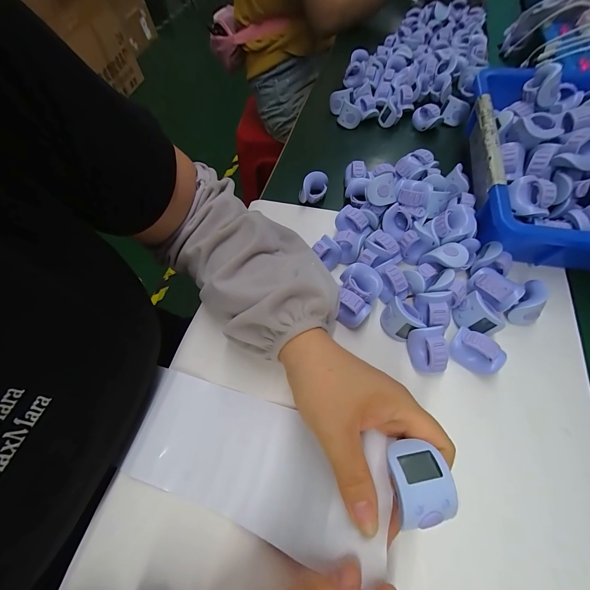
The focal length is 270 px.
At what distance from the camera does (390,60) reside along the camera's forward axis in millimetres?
448

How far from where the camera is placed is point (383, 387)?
0.550ft

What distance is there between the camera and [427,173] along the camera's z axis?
315 millimetres

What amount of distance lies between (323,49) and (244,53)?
0.238 m

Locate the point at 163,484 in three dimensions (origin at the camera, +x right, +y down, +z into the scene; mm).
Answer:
(-105, 152, 214)

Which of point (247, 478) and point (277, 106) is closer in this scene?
point (247, 478)

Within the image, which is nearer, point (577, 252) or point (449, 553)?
point (449, 553)

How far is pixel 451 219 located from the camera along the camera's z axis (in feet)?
0.910

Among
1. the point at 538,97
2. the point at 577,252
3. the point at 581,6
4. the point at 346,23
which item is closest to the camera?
the point at 577,252

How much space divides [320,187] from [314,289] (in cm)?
20.3

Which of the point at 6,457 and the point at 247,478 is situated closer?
the point at 6,457

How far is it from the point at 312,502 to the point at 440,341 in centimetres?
15.5

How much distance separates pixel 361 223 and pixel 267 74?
0.688 meters

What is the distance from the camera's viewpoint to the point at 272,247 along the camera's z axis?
0.243 metres

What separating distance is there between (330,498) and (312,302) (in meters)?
0.130

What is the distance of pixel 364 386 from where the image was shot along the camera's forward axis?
16.9 centimetres

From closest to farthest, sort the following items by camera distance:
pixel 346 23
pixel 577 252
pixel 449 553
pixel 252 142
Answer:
pixel 449 553 < pixel 577 252 < pixel 346 23 < pixel 252 142

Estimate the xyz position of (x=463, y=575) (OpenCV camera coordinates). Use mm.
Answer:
(126, 211, 201)

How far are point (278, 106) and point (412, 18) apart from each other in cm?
36.0

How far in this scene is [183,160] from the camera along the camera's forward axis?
254 mm

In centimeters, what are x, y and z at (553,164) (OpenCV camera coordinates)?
(24.9, -12.6, 25.8)

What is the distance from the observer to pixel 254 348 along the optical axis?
8.50 inches

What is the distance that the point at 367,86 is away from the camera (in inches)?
16.94
